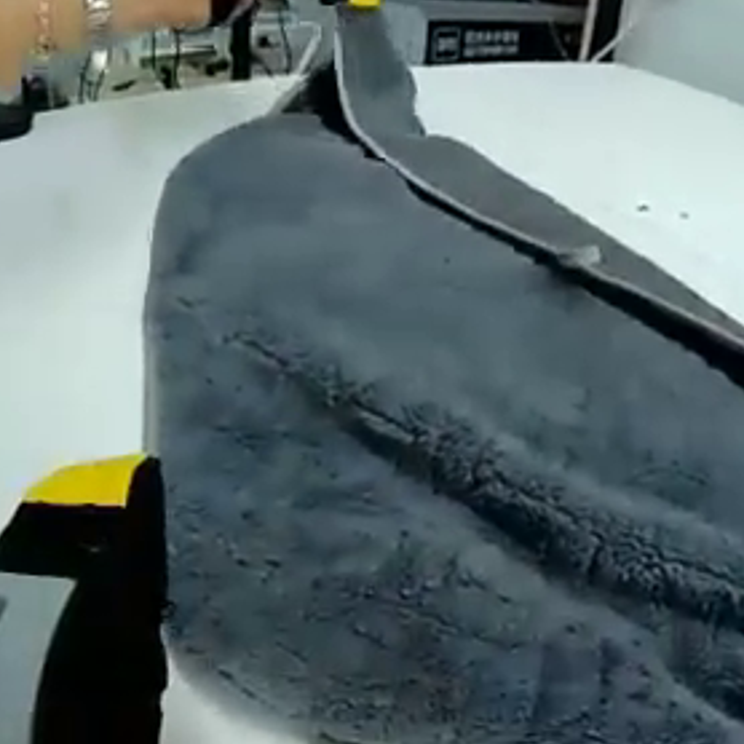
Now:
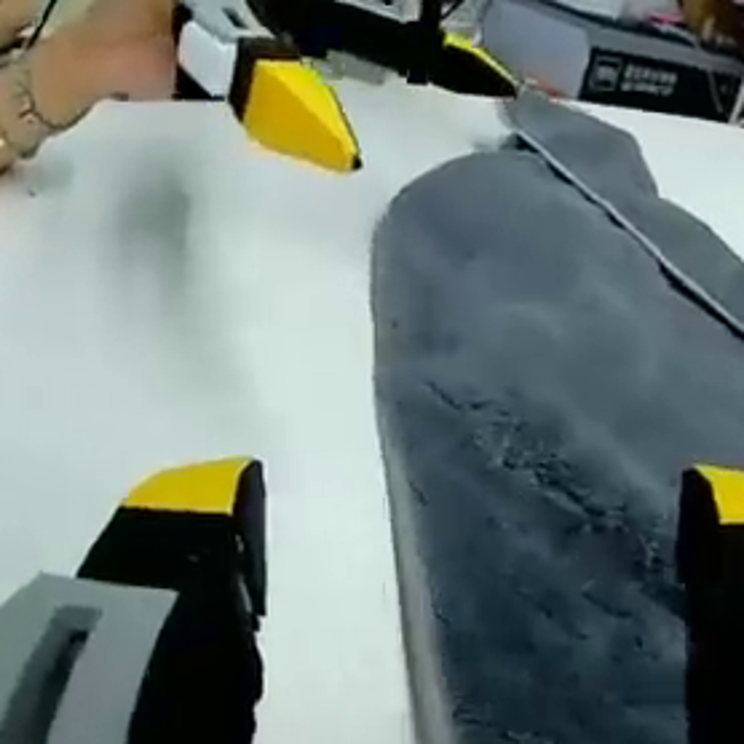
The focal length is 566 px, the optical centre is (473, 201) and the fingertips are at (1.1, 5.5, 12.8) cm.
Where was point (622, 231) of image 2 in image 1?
[377, 162]
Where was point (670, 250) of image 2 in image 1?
[424, 170]
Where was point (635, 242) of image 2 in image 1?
[388, 169]
